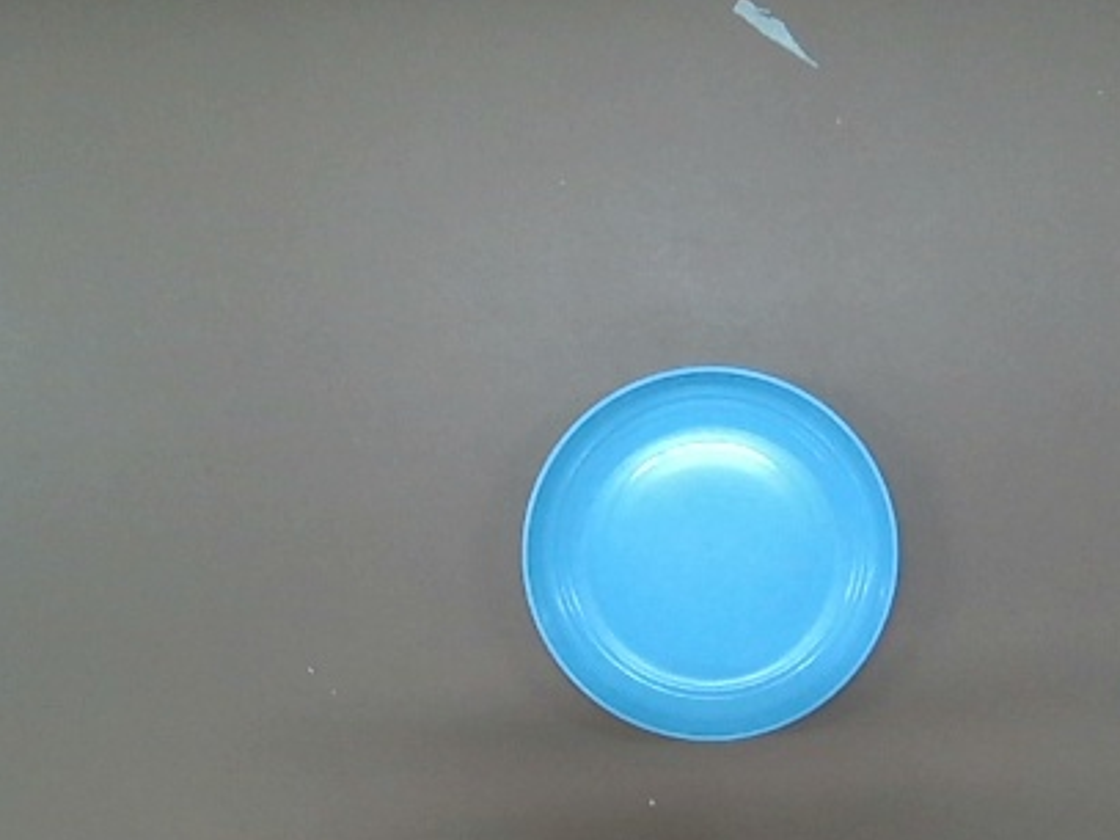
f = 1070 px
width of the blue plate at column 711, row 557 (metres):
0.199
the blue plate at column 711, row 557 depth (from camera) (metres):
0.581
